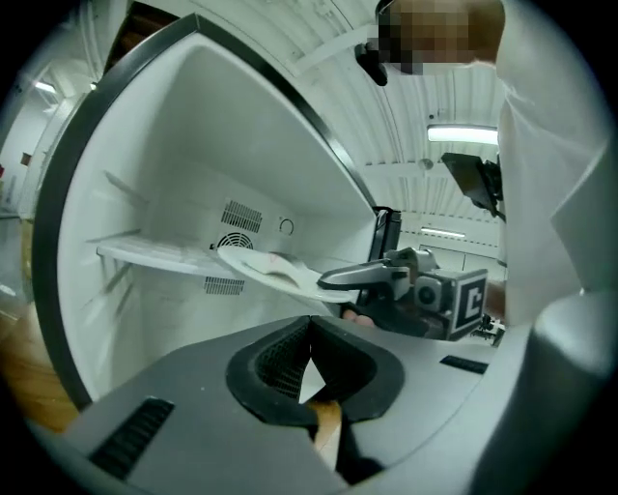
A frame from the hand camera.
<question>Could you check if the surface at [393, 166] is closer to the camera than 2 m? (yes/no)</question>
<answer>No.</answer>
